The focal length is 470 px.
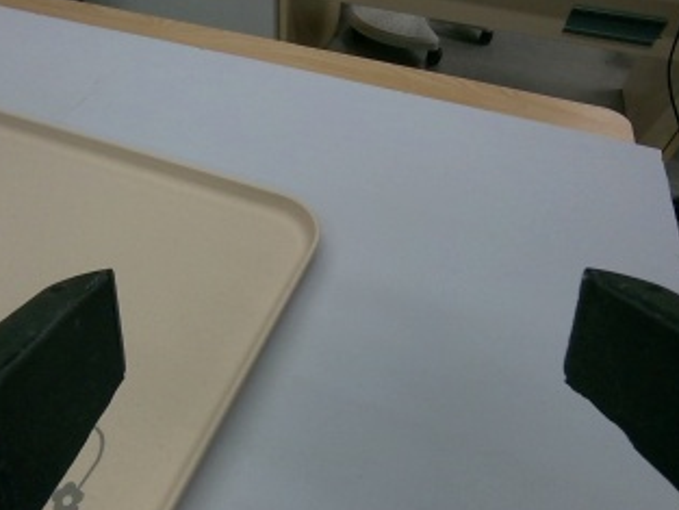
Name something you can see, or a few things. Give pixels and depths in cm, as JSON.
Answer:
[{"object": "tray", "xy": [168, 246], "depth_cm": 26.2}]

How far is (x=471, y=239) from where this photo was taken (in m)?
0.293

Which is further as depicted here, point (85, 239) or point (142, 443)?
point (85, 239)

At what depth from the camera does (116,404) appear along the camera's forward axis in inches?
7.75

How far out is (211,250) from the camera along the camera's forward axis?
0.263 m

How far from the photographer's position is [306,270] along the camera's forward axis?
26.4cm

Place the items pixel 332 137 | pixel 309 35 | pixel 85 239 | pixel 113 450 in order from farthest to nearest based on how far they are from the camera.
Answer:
pixel 309 35, pixel 332 137, pixel 85 239, pixel 113 450

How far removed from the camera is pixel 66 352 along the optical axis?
0.239 feet

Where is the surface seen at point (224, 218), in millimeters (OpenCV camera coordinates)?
(-70, -22, 282)

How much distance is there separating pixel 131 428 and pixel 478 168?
274mm

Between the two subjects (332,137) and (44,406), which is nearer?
(44,406)

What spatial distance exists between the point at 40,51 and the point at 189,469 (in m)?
0.421

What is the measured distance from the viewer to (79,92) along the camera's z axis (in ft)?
1.213

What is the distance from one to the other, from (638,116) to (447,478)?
5.522 feet

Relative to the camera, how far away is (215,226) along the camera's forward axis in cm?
27.6

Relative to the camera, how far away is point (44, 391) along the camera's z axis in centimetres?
6.7

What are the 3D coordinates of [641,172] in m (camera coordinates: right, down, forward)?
(0.216, -0.060, 0.357)

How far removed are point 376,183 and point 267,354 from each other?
14.8 cm
